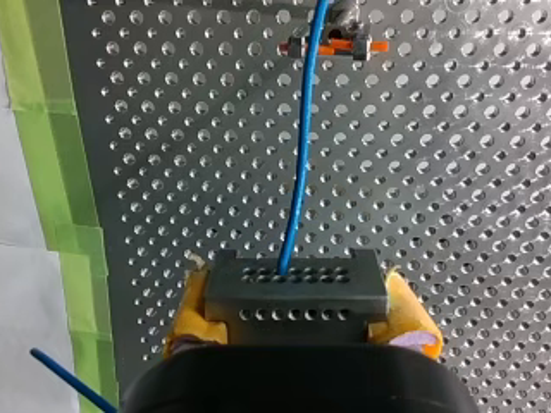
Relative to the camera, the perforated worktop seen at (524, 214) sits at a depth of 373 mm.
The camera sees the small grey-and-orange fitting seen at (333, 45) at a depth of 195 mm.
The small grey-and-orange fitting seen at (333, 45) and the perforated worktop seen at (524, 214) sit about 247 mm from each other.
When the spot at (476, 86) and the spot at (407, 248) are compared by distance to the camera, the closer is the spot at (476, 86).
